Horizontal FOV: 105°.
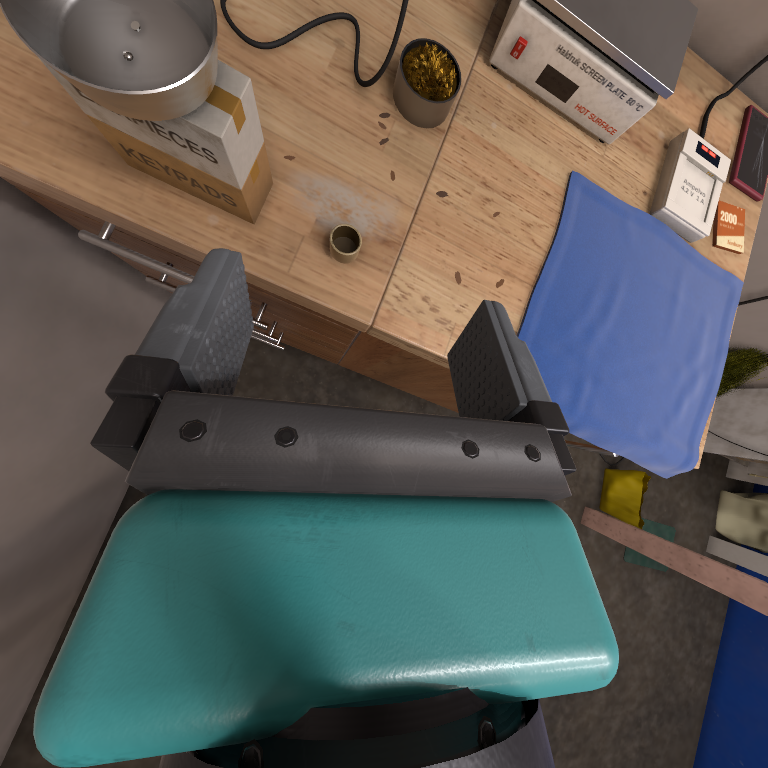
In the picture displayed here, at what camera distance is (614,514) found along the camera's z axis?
1354mm

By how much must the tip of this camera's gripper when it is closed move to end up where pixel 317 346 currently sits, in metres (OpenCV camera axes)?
(-0.170, -0.070, 0.651)

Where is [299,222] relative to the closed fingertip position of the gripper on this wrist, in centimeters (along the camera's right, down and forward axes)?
(-7.7, -13.3, 16.7)

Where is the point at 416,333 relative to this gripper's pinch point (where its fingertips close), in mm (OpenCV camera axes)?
(44, -25, 191)

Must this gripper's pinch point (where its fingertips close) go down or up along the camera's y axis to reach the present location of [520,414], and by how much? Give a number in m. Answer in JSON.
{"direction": "down", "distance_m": 0.041}

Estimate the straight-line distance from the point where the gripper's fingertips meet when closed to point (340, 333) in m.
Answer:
0.41

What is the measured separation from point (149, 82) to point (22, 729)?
5.806ft

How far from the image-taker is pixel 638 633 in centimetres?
145.1

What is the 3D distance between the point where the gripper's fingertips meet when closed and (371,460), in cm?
8.0

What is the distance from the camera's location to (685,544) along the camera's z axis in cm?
153.8

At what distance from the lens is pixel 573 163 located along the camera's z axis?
14.70 inches

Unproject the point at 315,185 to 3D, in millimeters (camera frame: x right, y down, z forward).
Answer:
(-71, -205, 299)

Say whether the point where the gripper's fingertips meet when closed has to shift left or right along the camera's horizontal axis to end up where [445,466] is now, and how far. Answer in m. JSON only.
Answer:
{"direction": "right", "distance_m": 0.023}

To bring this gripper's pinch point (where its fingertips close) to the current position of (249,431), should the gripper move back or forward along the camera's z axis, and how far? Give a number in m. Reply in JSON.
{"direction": "back", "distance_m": 0.067}

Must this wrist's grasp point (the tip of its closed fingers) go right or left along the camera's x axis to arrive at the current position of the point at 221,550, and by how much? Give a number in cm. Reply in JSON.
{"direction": "left", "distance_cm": 1.8}

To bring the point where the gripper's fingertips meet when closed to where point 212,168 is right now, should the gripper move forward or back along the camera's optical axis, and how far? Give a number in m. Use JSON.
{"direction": "forward", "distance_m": 0.094}

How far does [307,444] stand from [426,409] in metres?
1.20

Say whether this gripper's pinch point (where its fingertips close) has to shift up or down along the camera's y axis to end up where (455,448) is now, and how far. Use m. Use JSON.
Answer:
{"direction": "down", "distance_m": 0.047}

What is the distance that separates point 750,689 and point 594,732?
2.704 ft

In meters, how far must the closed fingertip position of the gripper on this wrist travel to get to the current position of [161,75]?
0.21
